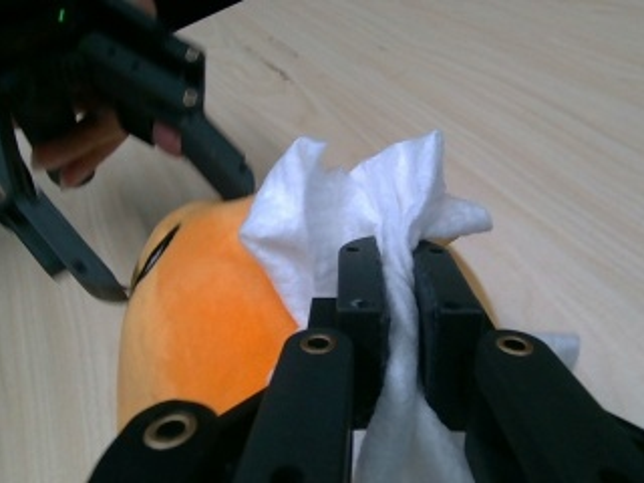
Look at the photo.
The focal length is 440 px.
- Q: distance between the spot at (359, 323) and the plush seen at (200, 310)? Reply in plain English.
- The estimated distance from the plush seen at (200, 310) to the spot at (359, 323) is 4.7 cm.
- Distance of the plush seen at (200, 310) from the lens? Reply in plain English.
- The camera is separated from the plush seen at (200, 310) by 10.5 cm.
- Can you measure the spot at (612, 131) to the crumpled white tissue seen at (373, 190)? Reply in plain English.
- In the real scene, the spot at (612, 131) and the crumpled white tissue seen at (373, 190) are separated by 21.3 cm, point to point.
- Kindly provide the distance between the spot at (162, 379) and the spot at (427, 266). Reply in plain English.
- In the real scene, the spot at (162, 379) and the spot at (427, 266) are separated by 6.3 cm, point to point.
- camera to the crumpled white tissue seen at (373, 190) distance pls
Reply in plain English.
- In this image, the depth of the crumpled white tissue seen at (373, 190) is roughly 11.6 cm.
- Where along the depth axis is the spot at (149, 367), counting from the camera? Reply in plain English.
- The range from the camera to the spot at (149, 367) is 10.2 cm.
